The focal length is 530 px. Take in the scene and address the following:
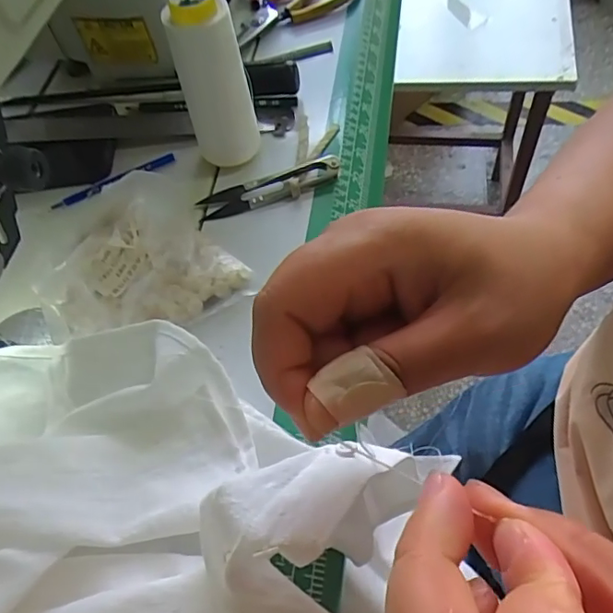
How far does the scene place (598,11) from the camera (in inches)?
70.59

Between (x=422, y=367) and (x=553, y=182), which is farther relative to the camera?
(x=553, y=182)

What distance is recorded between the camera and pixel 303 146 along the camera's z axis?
396 mm

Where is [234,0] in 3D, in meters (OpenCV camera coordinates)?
(-0.068, -0.288, 0.519)

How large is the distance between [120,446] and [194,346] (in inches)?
2.57

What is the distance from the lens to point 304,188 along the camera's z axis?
1.235 ft

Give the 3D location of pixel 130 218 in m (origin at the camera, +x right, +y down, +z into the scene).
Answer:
(-0.115, -0.057, 0.353)

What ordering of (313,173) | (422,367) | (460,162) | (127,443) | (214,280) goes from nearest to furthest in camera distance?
(422,367), (127,443), (214,280), (313,173), (460,162)

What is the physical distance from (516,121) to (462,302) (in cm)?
129.2

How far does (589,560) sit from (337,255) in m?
0.10

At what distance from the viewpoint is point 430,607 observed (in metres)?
0.11

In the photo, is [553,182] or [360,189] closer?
[553,182]

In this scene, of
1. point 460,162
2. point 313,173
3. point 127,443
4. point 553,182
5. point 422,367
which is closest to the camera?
point 422,367

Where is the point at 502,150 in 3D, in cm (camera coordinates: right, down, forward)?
(48.1, -38.0, 131.9)

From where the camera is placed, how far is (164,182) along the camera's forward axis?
0.37 m

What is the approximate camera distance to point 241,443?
26.8cm

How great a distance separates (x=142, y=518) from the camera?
23.9 centimetres

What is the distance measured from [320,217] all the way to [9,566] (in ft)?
0.87

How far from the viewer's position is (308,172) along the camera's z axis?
38.2 centimetres

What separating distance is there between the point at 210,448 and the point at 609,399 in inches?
8.20

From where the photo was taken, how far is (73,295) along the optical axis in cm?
33.3

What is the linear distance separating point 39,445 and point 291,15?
1.393 ft
